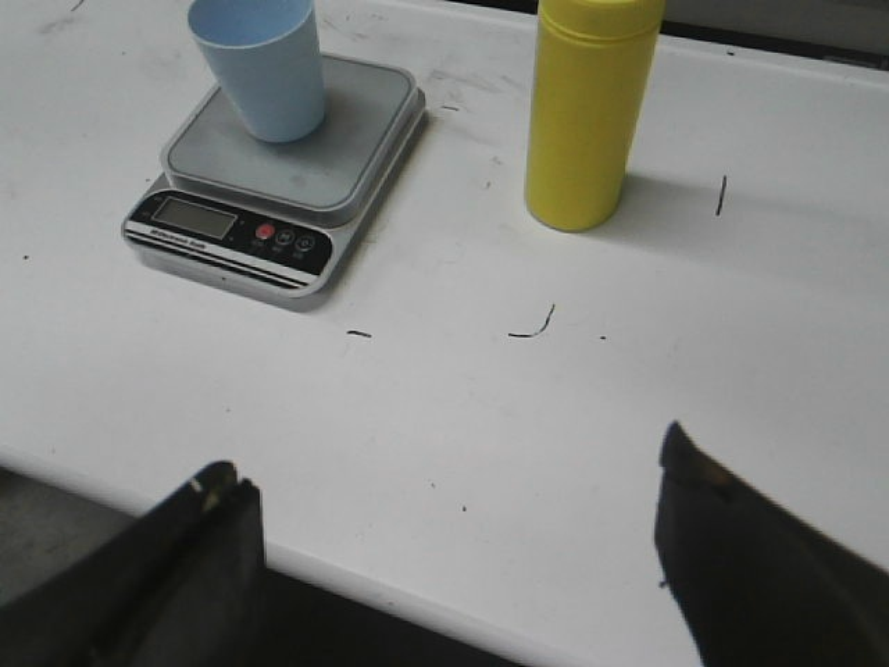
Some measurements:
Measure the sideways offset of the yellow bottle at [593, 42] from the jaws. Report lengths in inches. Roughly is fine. Right: 3 in.
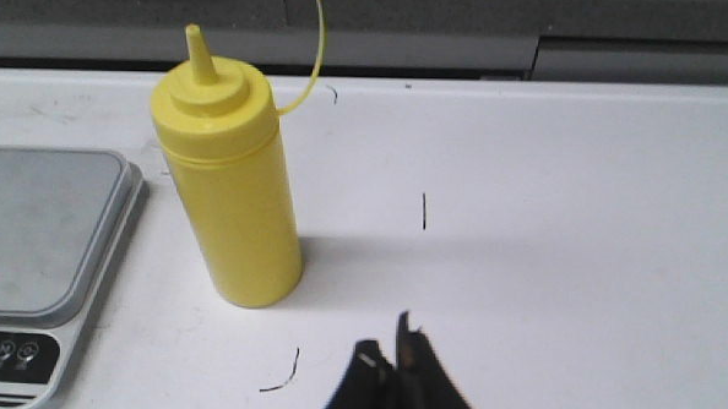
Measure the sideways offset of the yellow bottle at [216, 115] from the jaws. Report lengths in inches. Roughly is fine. Left: 3 in.
